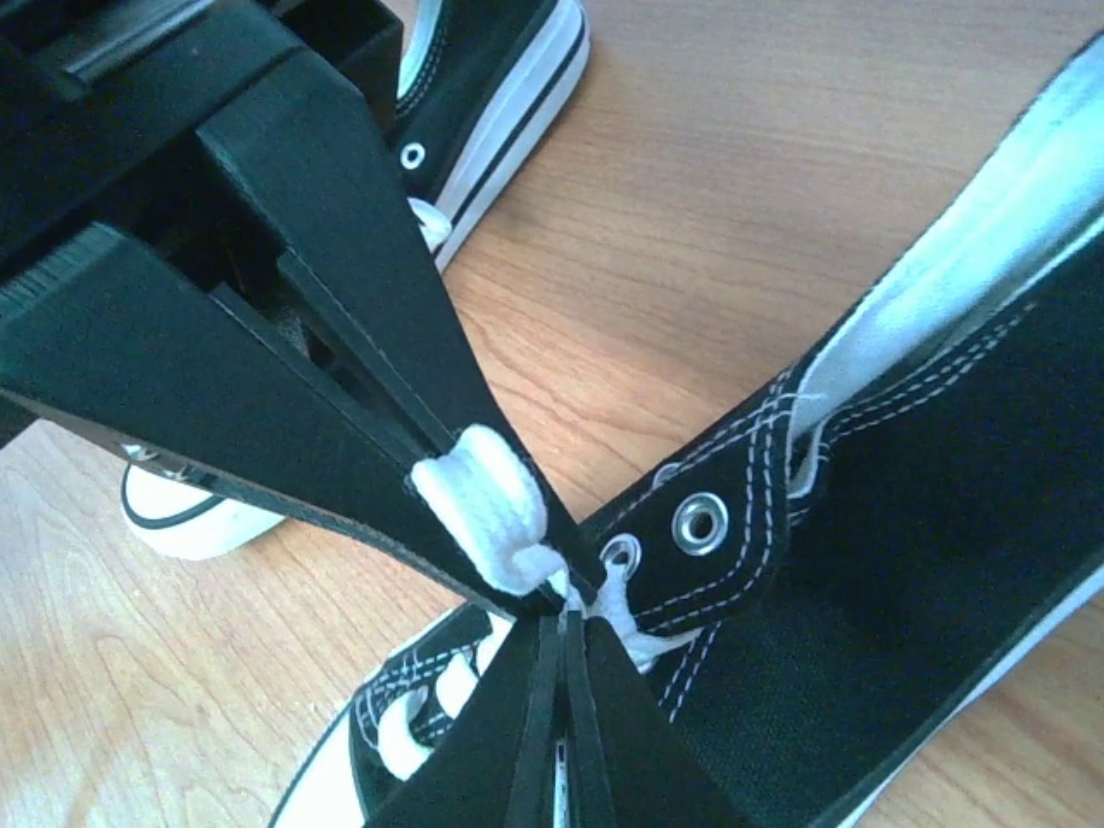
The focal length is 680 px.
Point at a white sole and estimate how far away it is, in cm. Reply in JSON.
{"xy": [545, 76], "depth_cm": 23.0}
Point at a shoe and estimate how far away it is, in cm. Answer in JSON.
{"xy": [840, 564], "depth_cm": 12.3}
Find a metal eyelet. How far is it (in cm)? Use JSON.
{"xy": [699, 525], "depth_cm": 10.3}
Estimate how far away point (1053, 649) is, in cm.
12.8
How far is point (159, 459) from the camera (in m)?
0.081
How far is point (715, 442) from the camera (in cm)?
10.4
